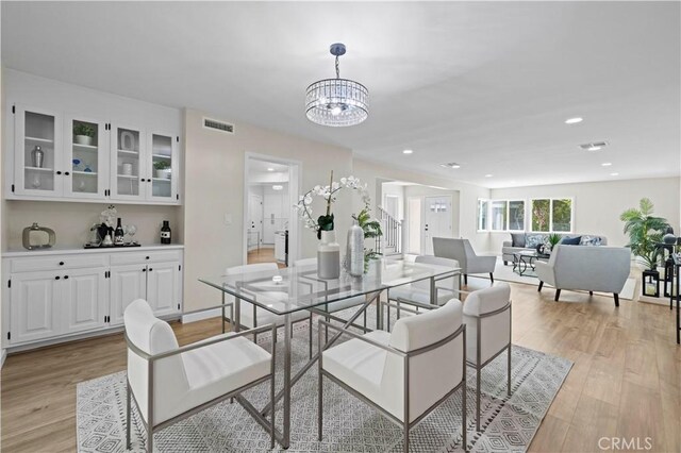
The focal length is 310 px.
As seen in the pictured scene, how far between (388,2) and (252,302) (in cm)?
188

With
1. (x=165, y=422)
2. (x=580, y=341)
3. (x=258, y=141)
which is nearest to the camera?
(x=165, y=422)

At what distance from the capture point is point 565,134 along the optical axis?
4.35 m

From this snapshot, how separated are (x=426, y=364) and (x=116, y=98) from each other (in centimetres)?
381

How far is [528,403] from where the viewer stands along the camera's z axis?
2.06 meters

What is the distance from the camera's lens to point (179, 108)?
142 inches

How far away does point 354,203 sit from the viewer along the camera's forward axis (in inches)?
261

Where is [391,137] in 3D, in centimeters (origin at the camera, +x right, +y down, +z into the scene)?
(77, -135, 469)

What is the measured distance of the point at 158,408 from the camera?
129cm

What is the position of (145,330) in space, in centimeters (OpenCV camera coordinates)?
(-82, 44, 130)

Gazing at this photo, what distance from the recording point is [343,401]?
2.06m

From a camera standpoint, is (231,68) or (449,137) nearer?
(231,68)

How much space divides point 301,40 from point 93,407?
2773mm

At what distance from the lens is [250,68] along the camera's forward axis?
2557 mm

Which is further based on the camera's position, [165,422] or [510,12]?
[510,12]

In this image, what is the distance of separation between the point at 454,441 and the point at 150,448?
1.50 metres

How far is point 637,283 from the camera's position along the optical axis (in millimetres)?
5957

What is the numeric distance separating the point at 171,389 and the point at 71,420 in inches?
44.6

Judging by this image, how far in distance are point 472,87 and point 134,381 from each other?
332cm

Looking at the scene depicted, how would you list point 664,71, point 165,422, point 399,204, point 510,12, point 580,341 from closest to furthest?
point 165,422 < point 510,12 < point 664,71 < point 580,341 < point 399,204

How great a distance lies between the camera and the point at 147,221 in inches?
143

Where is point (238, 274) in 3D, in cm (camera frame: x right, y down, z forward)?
(-82, 39, 249)
